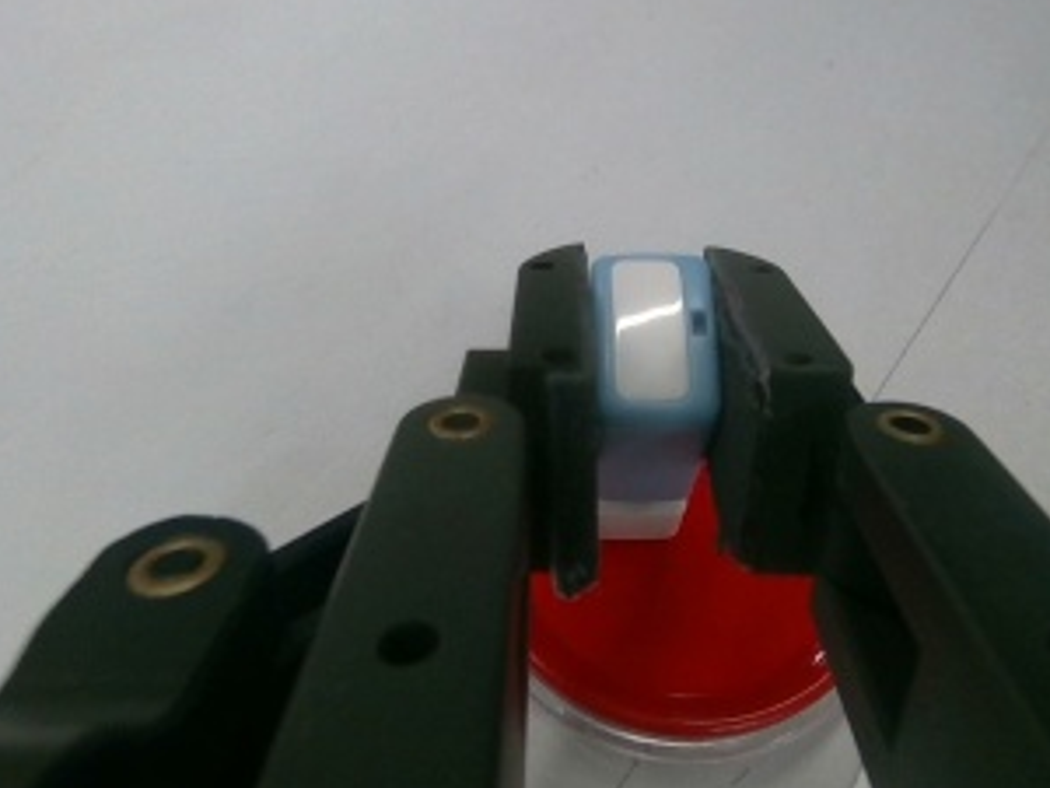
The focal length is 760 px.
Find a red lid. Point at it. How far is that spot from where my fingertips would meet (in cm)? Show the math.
Where the fingertips would meet: at (625, 352), depth: about 10.8 cm
Red lid: at (680, 653), depth: about 12.4 cm
Forward = object depth - fingertip depth = 12.4 - 10.8 = 1.6 cm
Right of the fingertips: about 1.0 cm
Down from the fingertips: about 4.8 cm
Straight-line distance = sqrt(forward^2 + right^2 + down^2) = sqrt(1.6^2 + 1.0^2 + 4.8^2) = 5.2 cm
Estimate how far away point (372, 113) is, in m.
0.198
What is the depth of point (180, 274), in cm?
17.0
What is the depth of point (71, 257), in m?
0.171
